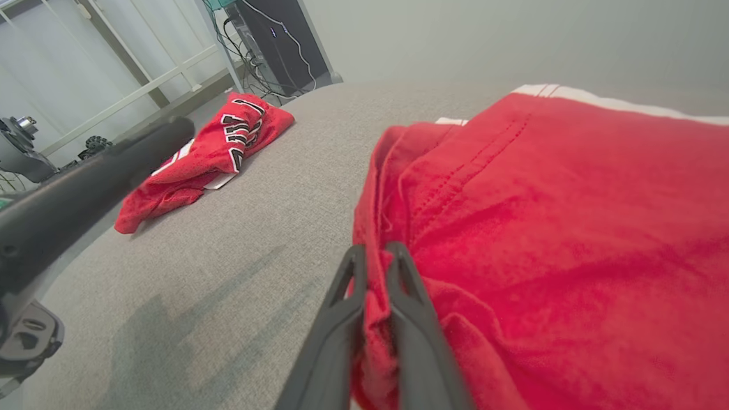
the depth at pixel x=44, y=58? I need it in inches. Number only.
77.4

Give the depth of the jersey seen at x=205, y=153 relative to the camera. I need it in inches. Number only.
13.1

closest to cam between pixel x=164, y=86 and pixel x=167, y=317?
pixel x=167, y=317

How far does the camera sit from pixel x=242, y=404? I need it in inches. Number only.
6.0

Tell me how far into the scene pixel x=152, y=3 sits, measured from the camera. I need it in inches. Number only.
89.0

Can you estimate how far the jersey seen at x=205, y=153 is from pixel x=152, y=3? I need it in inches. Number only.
102.2

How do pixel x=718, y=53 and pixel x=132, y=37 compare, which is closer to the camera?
pixel x=718, y=53

